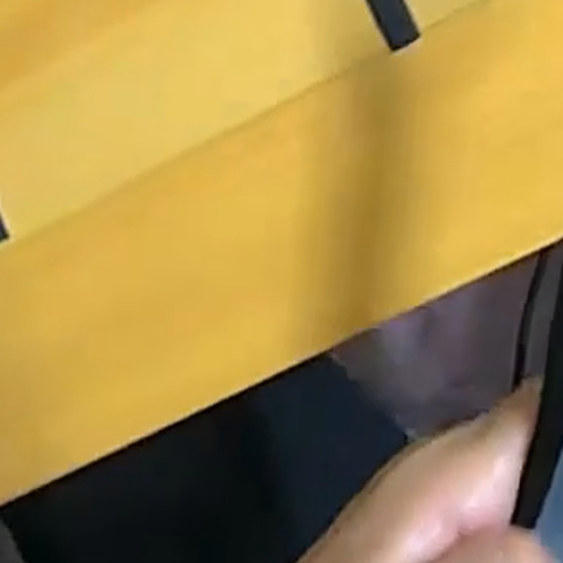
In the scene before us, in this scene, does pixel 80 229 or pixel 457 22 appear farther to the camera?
pixel 80 229

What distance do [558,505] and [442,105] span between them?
148 millimetres

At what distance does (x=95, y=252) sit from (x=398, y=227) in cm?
9.9

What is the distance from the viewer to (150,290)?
1.098 feet

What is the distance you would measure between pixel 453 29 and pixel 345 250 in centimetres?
7.6

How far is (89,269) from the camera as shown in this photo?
340 millimetres

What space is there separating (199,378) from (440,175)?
0.327ft

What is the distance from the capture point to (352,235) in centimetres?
32.0

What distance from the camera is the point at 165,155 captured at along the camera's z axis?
13.06 inches

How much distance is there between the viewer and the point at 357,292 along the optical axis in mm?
321

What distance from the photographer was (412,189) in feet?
1.034

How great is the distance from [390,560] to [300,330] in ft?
0.422

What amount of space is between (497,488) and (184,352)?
0.147 meters

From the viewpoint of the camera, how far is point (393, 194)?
12.46 inches

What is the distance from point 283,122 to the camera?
32.1 centimetres

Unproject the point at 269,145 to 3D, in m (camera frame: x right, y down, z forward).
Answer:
(-0.004, -0.043, 0.323)

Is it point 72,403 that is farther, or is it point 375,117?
point 72,403

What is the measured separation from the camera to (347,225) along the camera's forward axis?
32.0 cm

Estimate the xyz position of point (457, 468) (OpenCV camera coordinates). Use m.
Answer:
(0.036, 0.038, 0.209)

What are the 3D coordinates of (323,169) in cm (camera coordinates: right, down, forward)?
(1.3, -3.5, 31.9)
